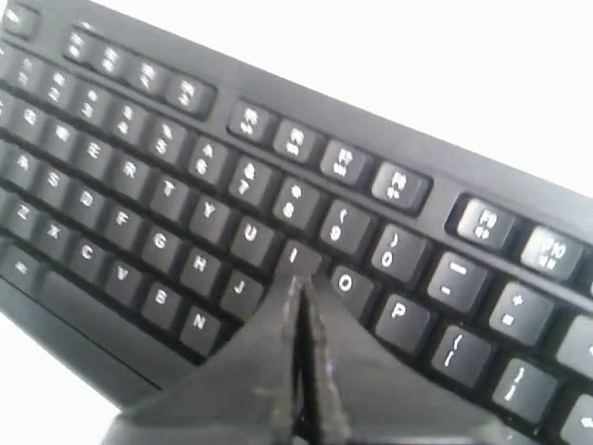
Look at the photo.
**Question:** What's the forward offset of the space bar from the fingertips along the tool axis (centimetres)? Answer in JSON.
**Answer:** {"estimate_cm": 5.2}

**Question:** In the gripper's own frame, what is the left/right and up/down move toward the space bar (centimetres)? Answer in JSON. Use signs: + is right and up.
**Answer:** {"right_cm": -6.7, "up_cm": -4.2}

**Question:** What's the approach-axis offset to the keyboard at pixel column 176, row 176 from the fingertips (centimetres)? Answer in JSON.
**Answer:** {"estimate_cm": 7.1}

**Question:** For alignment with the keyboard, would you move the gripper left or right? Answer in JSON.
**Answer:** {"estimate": "left"}

